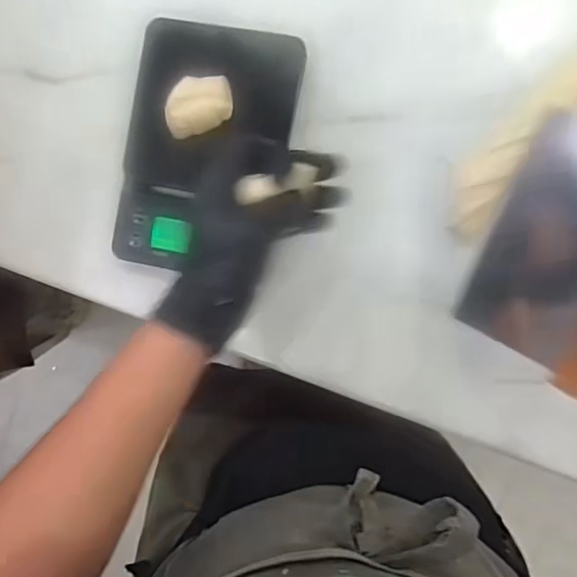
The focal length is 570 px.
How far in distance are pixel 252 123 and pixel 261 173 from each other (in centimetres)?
9.4

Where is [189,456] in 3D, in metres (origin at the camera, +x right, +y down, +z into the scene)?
(-0.101, 0.170, 0.556)

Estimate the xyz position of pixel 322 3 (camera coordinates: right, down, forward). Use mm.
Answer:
(24, -235, 498)

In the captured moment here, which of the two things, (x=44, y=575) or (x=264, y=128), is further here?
(x=264, y=128)

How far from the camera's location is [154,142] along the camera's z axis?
1.493 ft

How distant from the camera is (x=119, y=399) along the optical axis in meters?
0.34

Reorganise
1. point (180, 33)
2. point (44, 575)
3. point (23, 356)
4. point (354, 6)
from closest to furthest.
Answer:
1. point (44, 575)
2. point (180, 33)
3. point (354, 6)
4. point (23, 356)

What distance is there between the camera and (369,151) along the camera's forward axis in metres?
0.48

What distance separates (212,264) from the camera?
376 millimetres

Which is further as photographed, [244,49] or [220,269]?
[244,49]

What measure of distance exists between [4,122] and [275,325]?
0.960 feet

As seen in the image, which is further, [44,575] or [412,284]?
[412,284]

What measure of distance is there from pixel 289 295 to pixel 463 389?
0.514 ft

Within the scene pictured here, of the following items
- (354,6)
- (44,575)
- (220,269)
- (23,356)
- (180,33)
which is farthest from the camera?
(23,356)

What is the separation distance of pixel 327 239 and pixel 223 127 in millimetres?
121

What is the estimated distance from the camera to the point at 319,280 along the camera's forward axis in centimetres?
47.4

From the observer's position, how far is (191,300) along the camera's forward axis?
0.37 meters

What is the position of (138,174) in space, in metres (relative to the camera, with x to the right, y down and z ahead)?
(-0.125, -0.094, 0.461)

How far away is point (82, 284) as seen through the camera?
1.612 feet

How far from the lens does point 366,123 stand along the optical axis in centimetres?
47.8

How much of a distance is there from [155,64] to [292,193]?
163 millimetres

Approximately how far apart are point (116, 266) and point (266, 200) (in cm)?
19.3

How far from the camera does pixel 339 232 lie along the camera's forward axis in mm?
472
